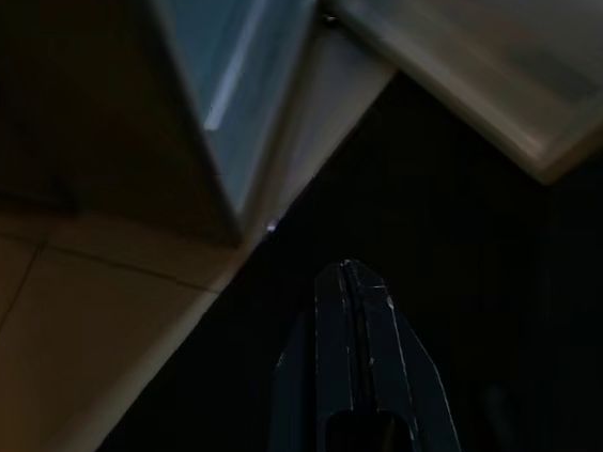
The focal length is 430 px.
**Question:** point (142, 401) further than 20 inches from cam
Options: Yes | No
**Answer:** Yes

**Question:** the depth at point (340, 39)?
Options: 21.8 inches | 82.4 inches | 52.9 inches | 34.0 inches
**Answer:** 34.0 inches

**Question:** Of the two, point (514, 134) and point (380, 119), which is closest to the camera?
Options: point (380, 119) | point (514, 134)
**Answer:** point (514, 134)

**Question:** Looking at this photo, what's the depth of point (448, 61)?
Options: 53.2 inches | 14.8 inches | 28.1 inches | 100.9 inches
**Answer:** 28.1 inches

